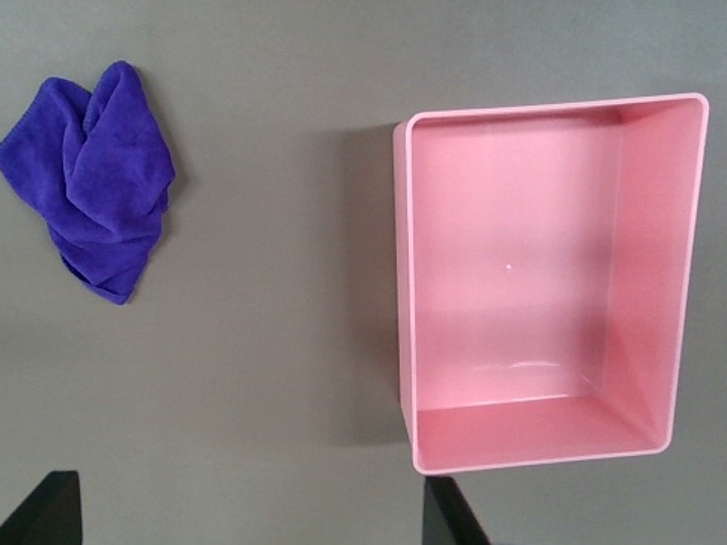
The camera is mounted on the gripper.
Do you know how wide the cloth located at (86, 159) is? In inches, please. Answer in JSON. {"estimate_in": 5}
